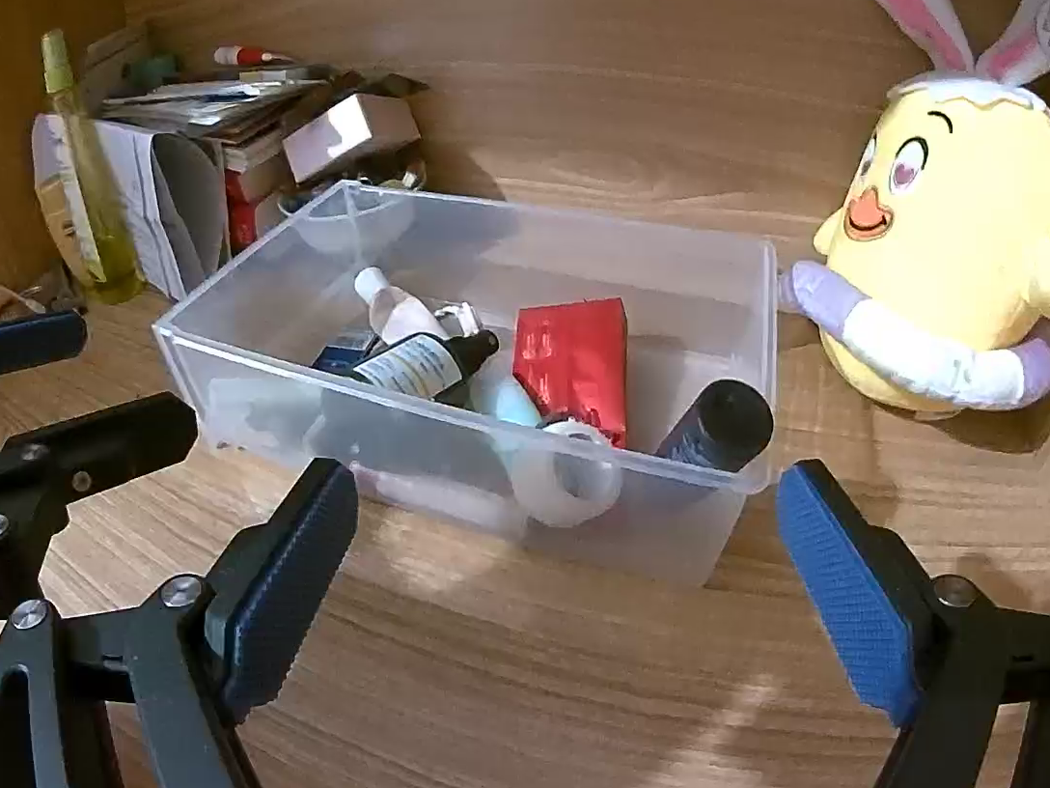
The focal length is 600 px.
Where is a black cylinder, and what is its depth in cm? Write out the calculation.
Location: (720, 425)
Edges: (697, 466), (756, 391)
Size in pixels = sqrt((756 - 697)**2 + (466 - 391)**2) = 95 px
True size ~ 2.9 cm
Depth = focal length * true size / size in pixels = 600 * 2.9 / 95 = 18.3 cm
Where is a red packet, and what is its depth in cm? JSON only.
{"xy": [570, 362], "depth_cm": 28.8}
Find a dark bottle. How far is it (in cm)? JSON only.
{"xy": [421, 367], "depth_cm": 24.2}
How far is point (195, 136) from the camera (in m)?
0.322
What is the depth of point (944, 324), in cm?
22.2
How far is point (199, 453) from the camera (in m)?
0.265
